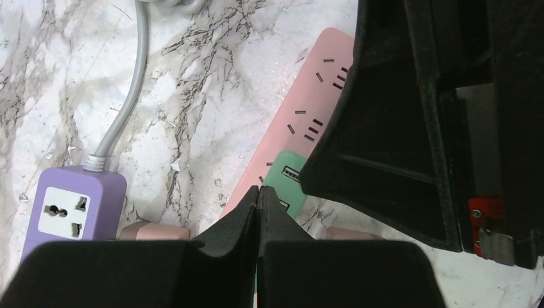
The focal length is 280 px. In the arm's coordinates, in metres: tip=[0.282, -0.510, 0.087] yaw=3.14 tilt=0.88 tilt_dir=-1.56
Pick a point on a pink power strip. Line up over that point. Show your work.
Pink power strip: at (299, 123)
Where the gripper would land: (266, 180)
Error right in the picture ≈ 0.024 m
Error up in the picture ≈ 0.043 m
Picture right, in the arm's axes = (cos(yaw), sin(yaw)) = (cos(3.14), sin(3.14)) = (-1.000, 0.002)
Picture up, in the arm's axes = (-sin(yaw), cos(yaw)) = (-0.002, -1.000)
Move = error right · picture right + error up · picture up = 0.024 · (-1.000, 0.002) + 0.043 · (-0.002, -1.000) = (-0.024, -0.043) m
Goal = tip + move = (0.282, -0.510) + (-0.024, -0.043) = (0.258, -0.553) m
Distance to move = √((-0.024)² + (-0.043)²) = 0.049 m
Lined up before the move (within 0.02 m)? 0.049 ≥ 0.02, so no
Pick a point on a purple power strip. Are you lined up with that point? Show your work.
Purple power strip: at (61, 217)
Where the gripper would land: (266, 180)
Error right in the picture ≈ -0.149 m
Error up in the picture ≈ -0.025 m
Picture right, in the arm's axes = (cos(yaw), sin(yaw)) = (cos(3.14), sin(3.14)) = (-1.000, 0.002)
Picture up, in the arm's axes = (-sin(yaw), cos(yaw)) = (-0.002, -1.000)
Move = error right · picture right + error up · picture up = -0.149 · (-1.000, 0.002) + (-0.025) · (-0.002, -1.000) = (0.149, 0.025) m
Goal = tip + move = (0.282, -0.510) + (0.149, 0.025) = (0.431, -0.485) m
Distance to move = √(0.149² + 0.025²) = 0.151 m
Lined up (within 0.02 m)? 0.151 ≥ 0.02, so no
